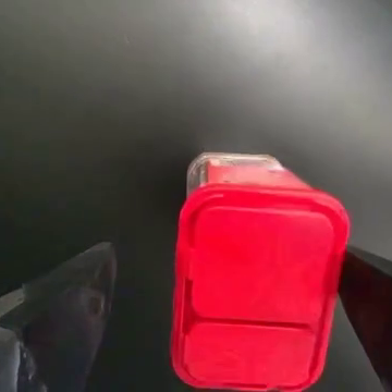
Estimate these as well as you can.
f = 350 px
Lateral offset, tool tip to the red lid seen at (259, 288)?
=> right: 0.7 cm
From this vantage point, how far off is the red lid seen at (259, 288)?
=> about 9.5 cm
